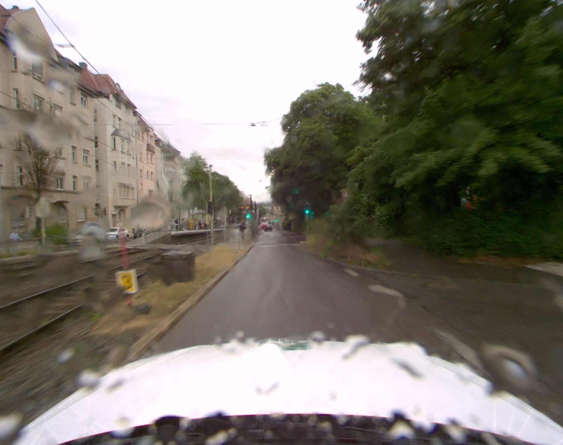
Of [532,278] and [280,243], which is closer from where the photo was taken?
[532,278]

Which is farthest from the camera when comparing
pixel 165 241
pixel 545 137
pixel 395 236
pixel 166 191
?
pixel 166 191

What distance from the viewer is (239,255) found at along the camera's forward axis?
52.3 feet

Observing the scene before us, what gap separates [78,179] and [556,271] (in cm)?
4218

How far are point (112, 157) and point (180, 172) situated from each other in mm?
33344

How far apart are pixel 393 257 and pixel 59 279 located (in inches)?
446

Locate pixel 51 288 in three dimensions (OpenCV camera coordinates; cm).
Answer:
(-654, 184, 909)

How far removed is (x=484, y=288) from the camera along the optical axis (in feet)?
21.9

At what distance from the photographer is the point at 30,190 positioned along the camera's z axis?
24155 millimetres

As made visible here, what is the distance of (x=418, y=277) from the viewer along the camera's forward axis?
8197 millimetres

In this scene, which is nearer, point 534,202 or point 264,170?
point 534,202

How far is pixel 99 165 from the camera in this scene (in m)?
43.0

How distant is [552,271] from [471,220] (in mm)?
2239

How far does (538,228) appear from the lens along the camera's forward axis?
8358 mm

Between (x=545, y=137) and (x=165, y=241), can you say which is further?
(x=165, y=241)

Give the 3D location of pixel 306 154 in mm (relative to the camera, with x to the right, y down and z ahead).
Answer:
(2206, -5860, 27956)

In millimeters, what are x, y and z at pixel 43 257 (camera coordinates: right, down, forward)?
(-12764, 1849, 17137)

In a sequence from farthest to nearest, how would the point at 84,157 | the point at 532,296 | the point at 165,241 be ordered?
the point at 84,157
the point at 165,241
the point at 532,296

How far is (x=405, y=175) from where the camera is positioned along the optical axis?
8.63m

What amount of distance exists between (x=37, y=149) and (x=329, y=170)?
77.3 feet

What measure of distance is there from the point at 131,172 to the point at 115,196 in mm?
5191

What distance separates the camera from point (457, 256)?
31.7ft

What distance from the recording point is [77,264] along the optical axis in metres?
15.9
